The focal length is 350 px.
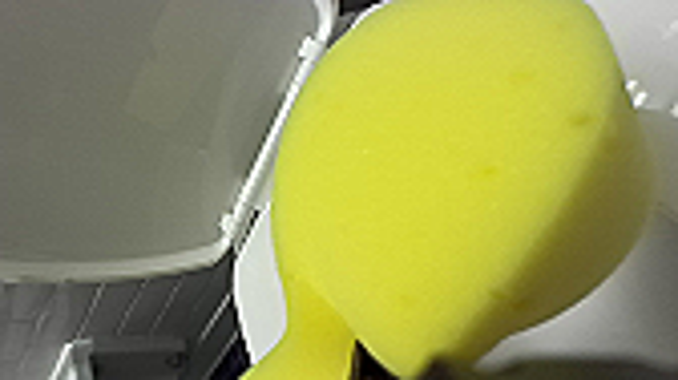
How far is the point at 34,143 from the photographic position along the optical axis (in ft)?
0.869

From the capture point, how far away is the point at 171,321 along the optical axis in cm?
87.6

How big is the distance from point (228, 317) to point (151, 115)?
0.822m

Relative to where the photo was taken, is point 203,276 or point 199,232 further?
point 203,276

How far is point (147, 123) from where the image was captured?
0.301 m

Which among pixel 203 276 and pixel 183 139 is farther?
pixel 203 276

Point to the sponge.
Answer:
(454, 171)

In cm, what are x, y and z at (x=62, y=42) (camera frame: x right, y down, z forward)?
(-19.1, -10.8, 25.0)

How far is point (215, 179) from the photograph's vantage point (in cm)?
35.4

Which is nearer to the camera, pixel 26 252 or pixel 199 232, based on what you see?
pixel 26 252

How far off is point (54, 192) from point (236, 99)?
0.552ft

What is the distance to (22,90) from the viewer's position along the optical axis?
0.249 meters

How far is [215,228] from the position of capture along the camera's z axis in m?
0.378

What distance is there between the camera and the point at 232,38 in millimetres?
304

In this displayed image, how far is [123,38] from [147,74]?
3.0 centimetres

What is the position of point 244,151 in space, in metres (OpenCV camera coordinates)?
(-0.085, -0.042, 0.353)

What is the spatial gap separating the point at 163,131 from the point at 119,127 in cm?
3.4

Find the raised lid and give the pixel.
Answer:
[131, 131]

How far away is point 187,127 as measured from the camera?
0.320 meters
